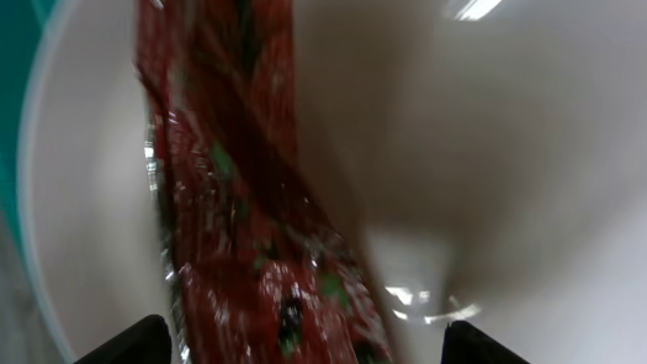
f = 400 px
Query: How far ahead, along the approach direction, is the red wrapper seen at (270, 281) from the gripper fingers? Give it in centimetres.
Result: 1.2 centimetres
